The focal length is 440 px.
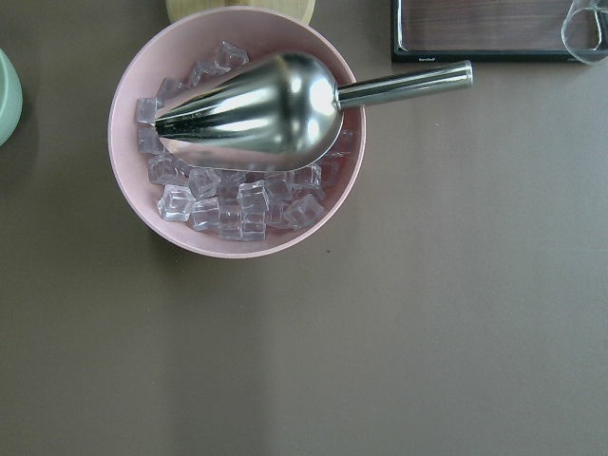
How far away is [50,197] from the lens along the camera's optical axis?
0.44 m

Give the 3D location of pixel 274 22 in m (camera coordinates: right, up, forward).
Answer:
(-0.026, 0.168, 0.361)

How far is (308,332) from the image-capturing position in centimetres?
42.4

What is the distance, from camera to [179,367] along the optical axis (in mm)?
422

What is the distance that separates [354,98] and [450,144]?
155 mm

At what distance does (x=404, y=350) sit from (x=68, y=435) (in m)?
0.33

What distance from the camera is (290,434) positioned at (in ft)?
1.36

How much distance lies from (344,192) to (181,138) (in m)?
0.14

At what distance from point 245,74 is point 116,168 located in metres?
0.12

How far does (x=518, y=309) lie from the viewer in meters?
0.42

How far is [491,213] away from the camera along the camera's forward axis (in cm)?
43.2

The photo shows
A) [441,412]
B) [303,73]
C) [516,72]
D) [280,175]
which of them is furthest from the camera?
[516,72]

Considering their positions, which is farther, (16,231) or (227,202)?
(16,231)

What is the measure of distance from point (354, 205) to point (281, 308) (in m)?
0.12

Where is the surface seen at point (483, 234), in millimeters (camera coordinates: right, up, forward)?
(174, -7, 430)

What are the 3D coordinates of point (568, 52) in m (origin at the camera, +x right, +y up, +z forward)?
(0.260, 0.172, 0.432)

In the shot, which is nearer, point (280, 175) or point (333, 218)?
point (280, 175)

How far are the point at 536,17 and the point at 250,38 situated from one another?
0.29 m

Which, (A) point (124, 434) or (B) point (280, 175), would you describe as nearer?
(B) point (280, 175)

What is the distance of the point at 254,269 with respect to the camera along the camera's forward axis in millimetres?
430

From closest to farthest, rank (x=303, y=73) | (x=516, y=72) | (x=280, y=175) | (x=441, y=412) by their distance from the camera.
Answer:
(x=303, y=73), (x=280, y=175), (x=441, y=412), (x=516, y=72)

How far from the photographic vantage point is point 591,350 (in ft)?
1.37

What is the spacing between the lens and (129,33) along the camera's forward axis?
451 millimetres
